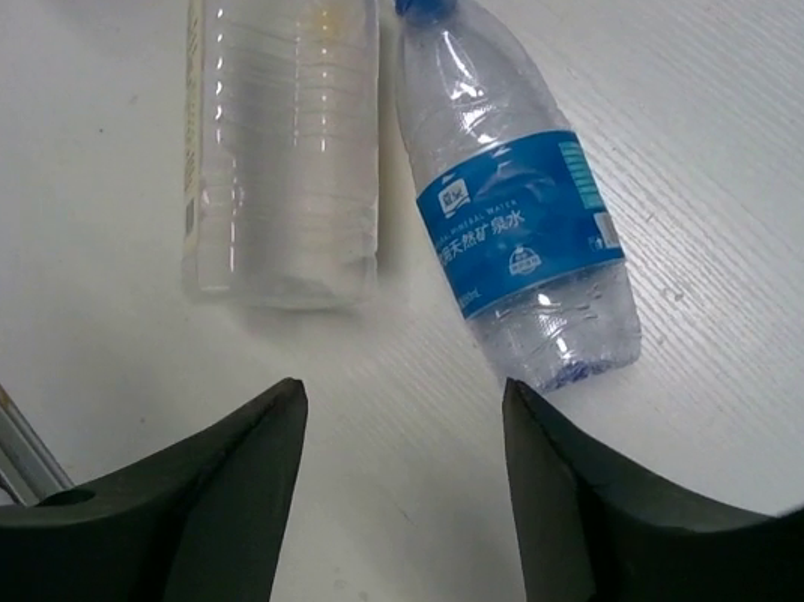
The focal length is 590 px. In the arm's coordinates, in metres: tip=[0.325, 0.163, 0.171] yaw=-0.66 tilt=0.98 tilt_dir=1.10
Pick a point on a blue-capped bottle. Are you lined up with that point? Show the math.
Blue-capped bottle: at (520, 227)
Spot straight below the gripper: (498, 379)
Error right in the picture: about 0.018 m
Error up in the picture: about 0.065 m
Picture right, in the arm's axes = (cos(yaw), sin(yaw)) = (cos(-0.66), sin(-0.66)) = (0.790, -0.613)
Picture up, in the arm's axes = (-sin(yaw), cos(yaw)) = (0.613, 0.790)
Move = error right * picture right + error up * picture up = 0.018 * (0.790, -0.613) + 0.065 * (0.613, 0.790) = (0.054, 0.040) m
Target = tip + move = (0.325, 0.163) + (0.054, 0.040) = (0.379, 0.203) m
Distance to move = sqrt(0.054^2 + 0.040^2) = 0.067 m
Lined up (within 0.02 m)? 0.067 >= 0.02, so no
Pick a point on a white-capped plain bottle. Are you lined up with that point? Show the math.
White-capped plain bottle: at (283, 29)
Spot straight below the gripper: (498, 379)
Error right in the picture: about -0.084 m
Error up in the picture: about 0.154 m
Picture right, in the arm's axes = (cos(yaw), sin(yaw)) = (cos(-0.66), sin(-0.66)) = (0.790, -0.613)
Picture up, in the arm's axes = (-sin(yaw), cos(yaw)) = (0.613, 0.790)
Move = error right * picture right + error up * picture up = -0.084 * (0.790, -0.613) + 0.154 * (0.613, 0.790) = (0.028, 0.173) m
Target = tip + move = (0.325, 0.163) + (0.028, 0.173) = (0.353, 0.336) m
Distance to move = sqrt(0.028^2 + 0.173^2) = 0.175 m
Lined up (within 0.02 m)? 0.175 >= 0.02, so no
